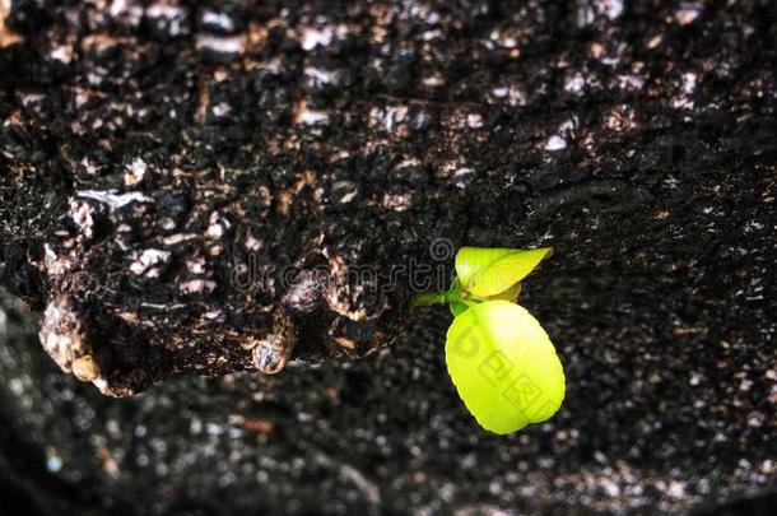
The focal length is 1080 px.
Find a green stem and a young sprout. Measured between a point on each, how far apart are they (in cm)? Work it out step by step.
Green stem: pixel (443, 298), depth ≈ 31.6 cm
Young sprout: pixel (498, 342), depth ≈ 29.2 cm
Gap in the image plane ≈ 1.7 cm
Depth gap = 31.6 - 29.2 = 2.4 cm
Distance = √(gap in the image plane² + depth gap²) = √(1.7² + 2.4²) = 2.9 cm
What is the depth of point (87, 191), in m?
0.295
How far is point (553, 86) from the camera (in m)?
0.281
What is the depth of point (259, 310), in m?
0.303
